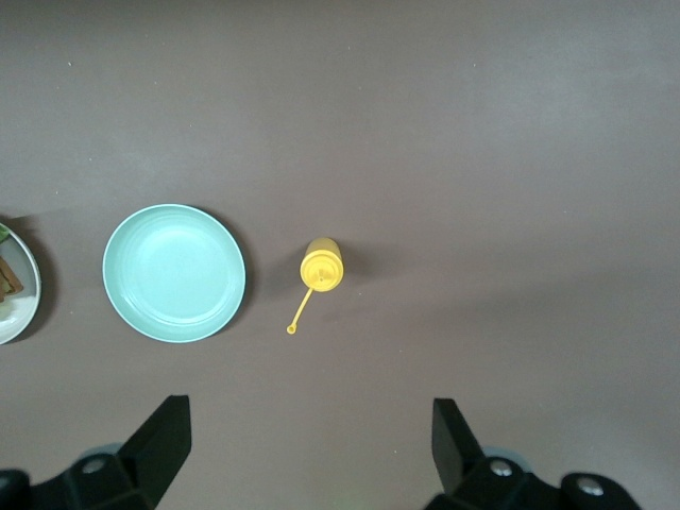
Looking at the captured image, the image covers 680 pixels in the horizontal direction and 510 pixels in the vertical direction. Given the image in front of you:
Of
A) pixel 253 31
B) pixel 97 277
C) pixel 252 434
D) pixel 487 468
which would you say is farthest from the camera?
pixel 252 434

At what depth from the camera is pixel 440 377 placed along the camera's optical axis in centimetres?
63.3

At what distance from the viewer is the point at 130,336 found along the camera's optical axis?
61.4 centimetres

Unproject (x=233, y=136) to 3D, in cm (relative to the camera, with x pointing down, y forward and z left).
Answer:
(-16.6, 56.7, 15.1)

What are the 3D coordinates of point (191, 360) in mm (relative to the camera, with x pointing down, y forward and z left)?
(158, 621, 229)

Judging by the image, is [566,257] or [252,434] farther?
[252,434]

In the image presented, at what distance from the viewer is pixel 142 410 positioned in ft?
2.082

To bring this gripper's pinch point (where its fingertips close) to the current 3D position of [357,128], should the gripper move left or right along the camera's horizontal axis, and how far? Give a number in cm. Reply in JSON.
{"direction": "right", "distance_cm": 3.1}

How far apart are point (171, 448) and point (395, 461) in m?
0.605

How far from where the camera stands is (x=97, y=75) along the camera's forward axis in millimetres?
551

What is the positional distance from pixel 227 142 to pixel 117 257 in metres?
0.225

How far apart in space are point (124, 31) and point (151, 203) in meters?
0.229

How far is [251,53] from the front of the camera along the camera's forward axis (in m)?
0.550

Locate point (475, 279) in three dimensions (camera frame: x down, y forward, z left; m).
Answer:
(0.035, 0.607, -0.196)

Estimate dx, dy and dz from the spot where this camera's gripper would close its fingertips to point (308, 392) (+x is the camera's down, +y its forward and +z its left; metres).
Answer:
(0.150, 0.470, 0.042)

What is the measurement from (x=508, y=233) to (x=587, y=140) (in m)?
0.168

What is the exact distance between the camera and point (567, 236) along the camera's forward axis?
59.8cm

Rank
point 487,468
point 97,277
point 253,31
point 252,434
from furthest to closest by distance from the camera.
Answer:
1. point 252,434
2. point 97,277
3. point 253,31
4. point 487,468

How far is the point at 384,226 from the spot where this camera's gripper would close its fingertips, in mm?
446

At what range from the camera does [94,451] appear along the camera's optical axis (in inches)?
25.39

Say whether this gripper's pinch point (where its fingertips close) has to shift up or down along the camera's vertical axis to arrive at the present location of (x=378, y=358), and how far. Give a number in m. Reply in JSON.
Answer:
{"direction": "down", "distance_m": 0.096}

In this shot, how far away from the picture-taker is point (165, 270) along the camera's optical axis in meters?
0.590

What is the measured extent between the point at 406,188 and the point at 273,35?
273 mm

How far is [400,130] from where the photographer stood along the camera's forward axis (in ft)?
1.869

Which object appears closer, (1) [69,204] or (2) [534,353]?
(1) [69,204]

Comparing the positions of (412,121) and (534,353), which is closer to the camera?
(412,121)

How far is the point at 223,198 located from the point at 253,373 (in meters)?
0.267
